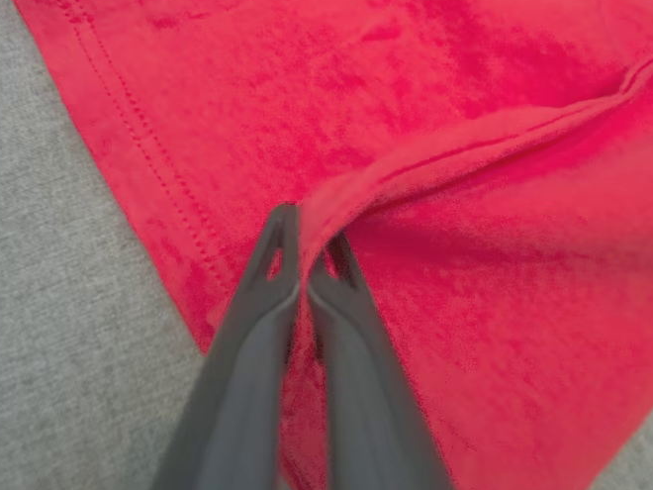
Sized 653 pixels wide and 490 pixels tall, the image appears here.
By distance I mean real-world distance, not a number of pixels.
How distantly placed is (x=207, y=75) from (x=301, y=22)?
3.5 cm

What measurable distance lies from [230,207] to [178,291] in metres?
0.025

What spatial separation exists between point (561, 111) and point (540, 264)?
47 millimetres

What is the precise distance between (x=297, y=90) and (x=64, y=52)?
0.070 meters

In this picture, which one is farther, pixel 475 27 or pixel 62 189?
pixel 475 27

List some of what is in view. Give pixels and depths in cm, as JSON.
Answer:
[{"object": "garment", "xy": [445, 49], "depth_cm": 14.9}]

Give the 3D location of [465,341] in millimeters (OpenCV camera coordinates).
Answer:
(33, 23, 122)

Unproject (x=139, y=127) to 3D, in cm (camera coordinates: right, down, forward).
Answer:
(-5.1, -3.2, 12.7)

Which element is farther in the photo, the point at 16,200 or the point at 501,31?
the point at 501,31

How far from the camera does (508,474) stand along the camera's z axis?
0.115 m

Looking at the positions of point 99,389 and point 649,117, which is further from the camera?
point 649,117

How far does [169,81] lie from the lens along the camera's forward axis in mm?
133

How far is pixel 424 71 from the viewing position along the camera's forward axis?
14.5 cm

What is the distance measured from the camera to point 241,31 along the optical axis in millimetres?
142

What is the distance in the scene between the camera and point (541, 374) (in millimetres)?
122

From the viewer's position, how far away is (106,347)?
0.109 meters

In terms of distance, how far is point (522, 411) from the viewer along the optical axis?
119 mm

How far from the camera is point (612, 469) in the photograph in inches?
4.83
